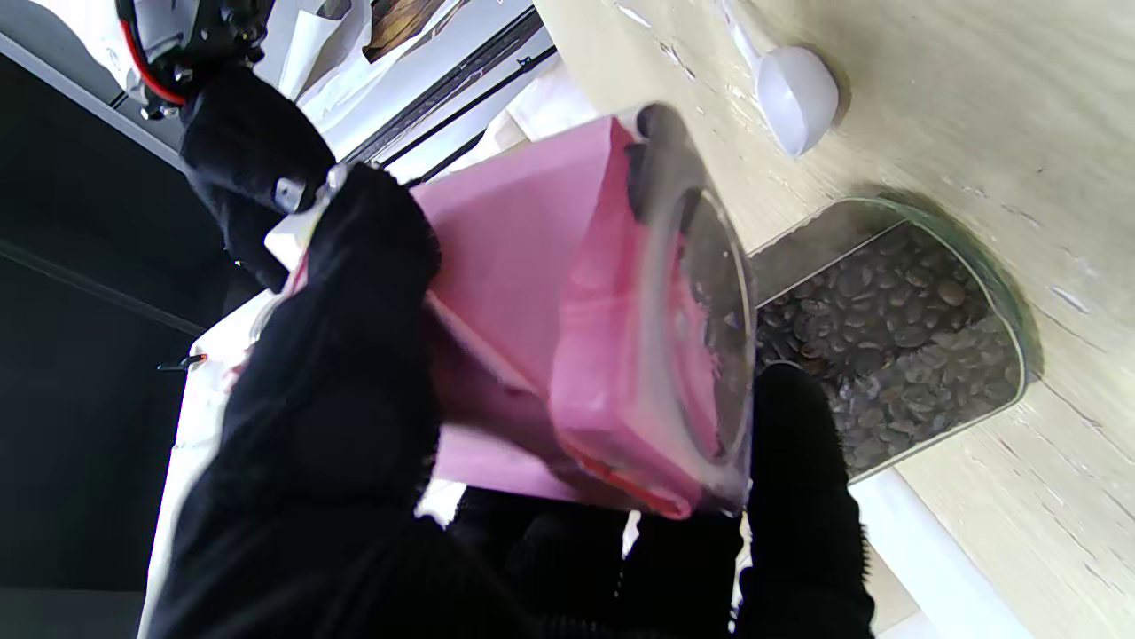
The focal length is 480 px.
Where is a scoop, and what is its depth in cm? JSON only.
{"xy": [798, 91], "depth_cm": 21.4}
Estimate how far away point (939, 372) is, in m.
0.187
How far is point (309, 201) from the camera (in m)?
0.244
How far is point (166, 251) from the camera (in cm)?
275.1
